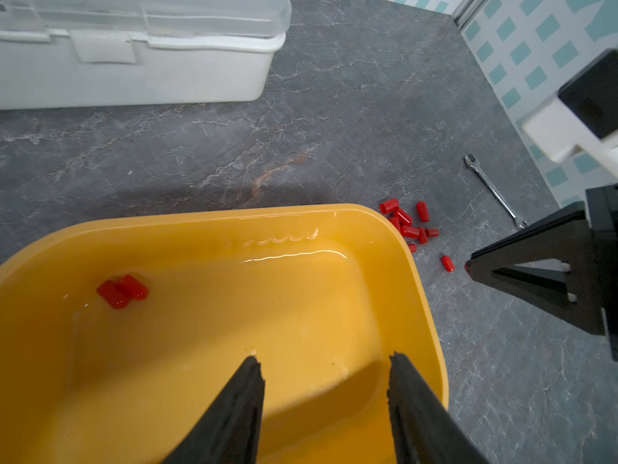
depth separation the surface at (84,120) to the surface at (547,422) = 64 mm
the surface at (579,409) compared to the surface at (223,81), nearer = the surface at (223,81)
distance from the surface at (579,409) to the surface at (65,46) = 586 mm
